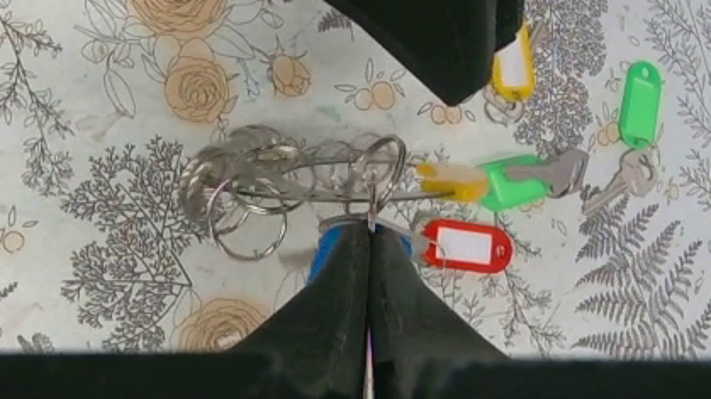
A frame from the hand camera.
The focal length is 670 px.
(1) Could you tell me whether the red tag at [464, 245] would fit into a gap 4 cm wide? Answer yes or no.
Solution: yes
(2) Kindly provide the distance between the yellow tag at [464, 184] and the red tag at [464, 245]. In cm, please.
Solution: around 2.8 cm
